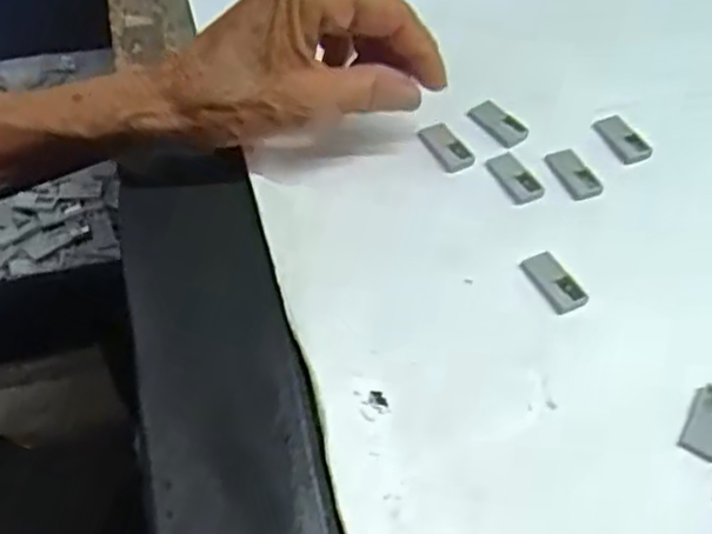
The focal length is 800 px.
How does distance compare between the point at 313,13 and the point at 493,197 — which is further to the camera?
the point at 493,197

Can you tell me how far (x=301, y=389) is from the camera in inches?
11.04

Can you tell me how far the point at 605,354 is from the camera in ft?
1.027

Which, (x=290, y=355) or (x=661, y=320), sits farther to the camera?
(x=661, y=320)

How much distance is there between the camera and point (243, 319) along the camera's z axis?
0.292 meters

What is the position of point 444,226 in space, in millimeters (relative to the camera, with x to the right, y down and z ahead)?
(37, -17, 342)

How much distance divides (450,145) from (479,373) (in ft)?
0.384

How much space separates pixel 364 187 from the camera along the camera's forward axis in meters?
0.350

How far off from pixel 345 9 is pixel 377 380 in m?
0.142

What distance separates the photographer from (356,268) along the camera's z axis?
32.5 centimetres

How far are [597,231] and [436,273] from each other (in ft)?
0.251

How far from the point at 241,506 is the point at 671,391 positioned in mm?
162

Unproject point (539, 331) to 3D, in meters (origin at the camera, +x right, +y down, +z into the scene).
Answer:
(0.071, 0.025, 0.315)

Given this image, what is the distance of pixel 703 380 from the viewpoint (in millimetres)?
306

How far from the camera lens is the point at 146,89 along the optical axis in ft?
0.991

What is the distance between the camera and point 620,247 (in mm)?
342

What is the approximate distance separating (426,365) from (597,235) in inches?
3.99

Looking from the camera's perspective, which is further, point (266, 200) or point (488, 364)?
point (266, 200)

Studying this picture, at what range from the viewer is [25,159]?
0.307m

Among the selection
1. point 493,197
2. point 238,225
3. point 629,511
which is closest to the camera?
point 629,511

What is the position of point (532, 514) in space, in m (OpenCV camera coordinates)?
(0.059, 0.084, 0.274)

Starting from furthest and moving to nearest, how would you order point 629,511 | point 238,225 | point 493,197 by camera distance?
point 493,197
point 238,225
point 629,511

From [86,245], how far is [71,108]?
0.234m
